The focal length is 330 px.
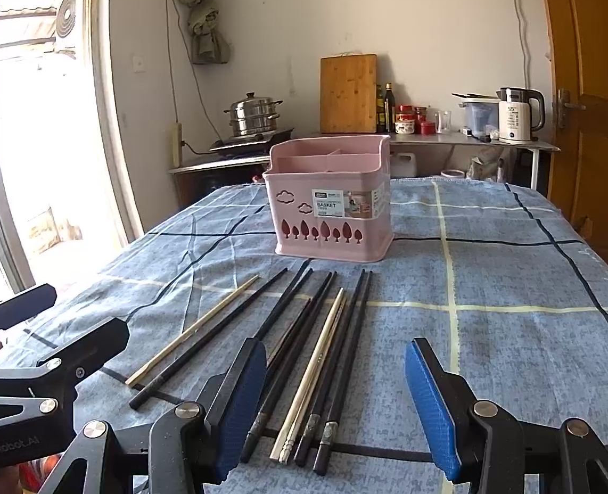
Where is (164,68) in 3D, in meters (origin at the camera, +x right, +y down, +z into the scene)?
(-0.749, -0.937, 1.426)

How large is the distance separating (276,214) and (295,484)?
322mm

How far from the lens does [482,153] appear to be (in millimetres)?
1337

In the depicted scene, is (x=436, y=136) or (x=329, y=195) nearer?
(x=329, y=195)

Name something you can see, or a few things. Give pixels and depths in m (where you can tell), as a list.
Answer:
- kettle (518,115): 1.019 m
- wooden door (596,83)

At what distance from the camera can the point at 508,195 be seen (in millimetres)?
538

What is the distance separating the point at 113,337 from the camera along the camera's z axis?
0.136m

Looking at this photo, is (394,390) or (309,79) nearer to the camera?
(394,390)

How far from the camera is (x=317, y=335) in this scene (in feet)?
0.909

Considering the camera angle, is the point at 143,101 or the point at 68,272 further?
the point at 68,272

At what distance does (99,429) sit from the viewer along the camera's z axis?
63 millimetres

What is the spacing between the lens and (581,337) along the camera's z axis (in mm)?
198

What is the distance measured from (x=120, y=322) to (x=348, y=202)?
279mm

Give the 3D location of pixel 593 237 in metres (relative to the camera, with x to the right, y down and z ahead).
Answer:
(1.433, -0.074, 1.158)

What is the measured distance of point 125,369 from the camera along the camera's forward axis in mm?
256

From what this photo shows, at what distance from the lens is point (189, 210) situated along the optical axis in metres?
0.701

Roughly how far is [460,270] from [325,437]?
0.234m

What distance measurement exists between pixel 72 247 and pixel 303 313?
12.043 ft
